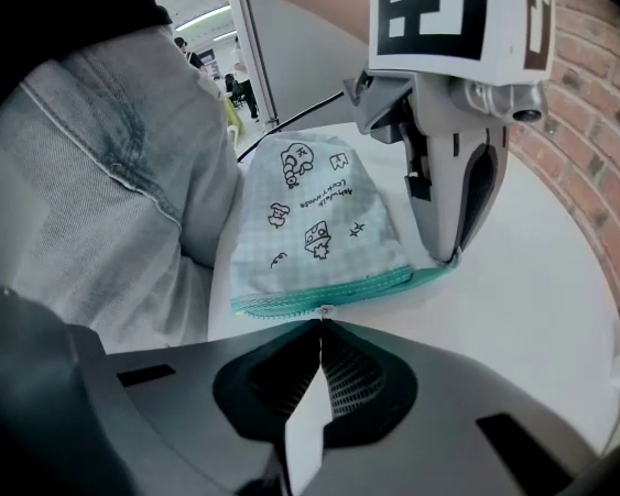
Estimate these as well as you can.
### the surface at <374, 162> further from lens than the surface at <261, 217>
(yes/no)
yes

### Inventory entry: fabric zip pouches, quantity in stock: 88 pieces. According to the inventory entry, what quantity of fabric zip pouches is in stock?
The inventory entry lists 88 pieces in stock.

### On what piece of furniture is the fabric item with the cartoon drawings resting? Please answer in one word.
Table

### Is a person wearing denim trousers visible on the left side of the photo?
Yes, a person wearing denim trousers is visible on the left.

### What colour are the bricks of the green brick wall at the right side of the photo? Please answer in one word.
Reddish-brown

